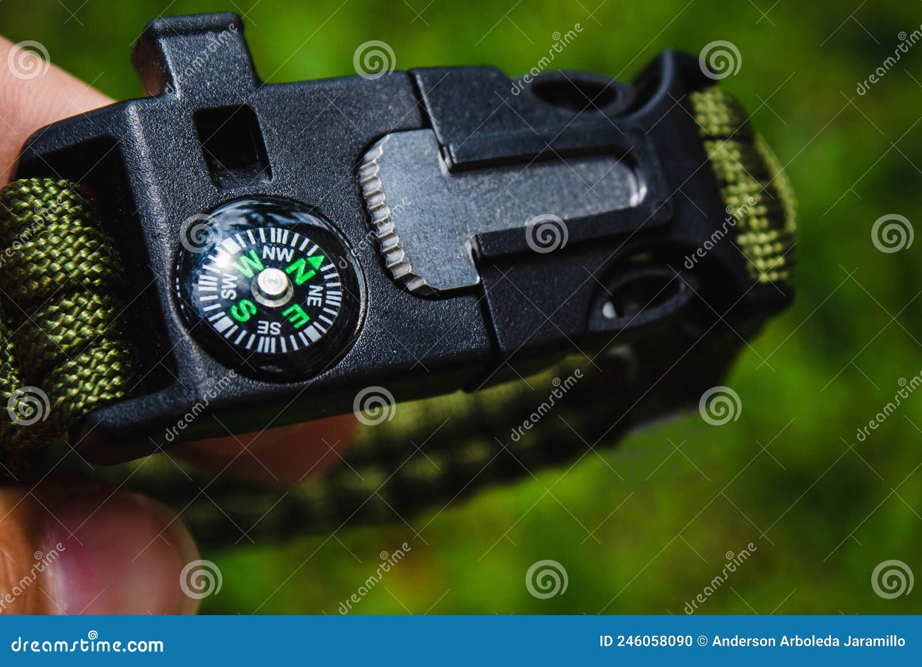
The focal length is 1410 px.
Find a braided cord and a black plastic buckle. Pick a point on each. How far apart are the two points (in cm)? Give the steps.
Braided cord: pixel (749, 184), depth ~ 12.9 cm
Black plastic buckle: pixel (317, 169), depth ~ 11.6 cm
Offset in the image plane ~ 3.8 cm
Depth offset = 12.9 - 11.6 = 1.3 cm
Total distance = sqrt(offset in the image plane**2 + depth offset**2) = sqrt(3.8**2 + 1.3**2) = 4.0 cm
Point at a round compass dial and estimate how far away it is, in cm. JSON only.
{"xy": [268, 288], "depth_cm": 10.9}
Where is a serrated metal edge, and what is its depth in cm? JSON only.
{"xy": [386, 223], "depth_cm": 11.6}
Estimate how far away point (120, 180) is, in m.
0.11
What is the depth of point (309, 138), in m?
0.12
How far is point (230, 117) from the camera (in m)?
0.12
